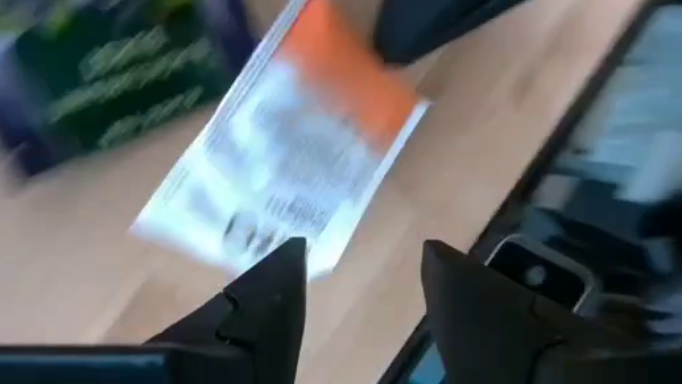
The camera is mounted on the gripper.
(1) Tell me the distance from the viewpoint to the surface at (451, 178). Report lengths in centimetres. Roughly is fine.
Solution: 18
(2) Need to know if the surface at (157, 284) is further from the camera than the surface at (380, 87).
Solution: No
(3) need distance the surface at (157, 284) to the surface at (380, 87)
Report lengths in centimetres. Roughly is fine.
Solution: 9
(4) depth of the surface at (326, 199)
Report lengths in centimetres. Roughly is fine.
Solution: 14
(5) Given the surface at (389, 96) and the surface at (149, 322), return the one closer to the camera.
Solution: surface at (149, 322)
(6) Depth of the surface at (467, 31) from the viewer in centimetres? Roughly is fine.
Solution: 12
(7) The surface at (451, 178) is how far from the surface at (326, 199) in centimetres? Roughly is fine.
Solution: 7
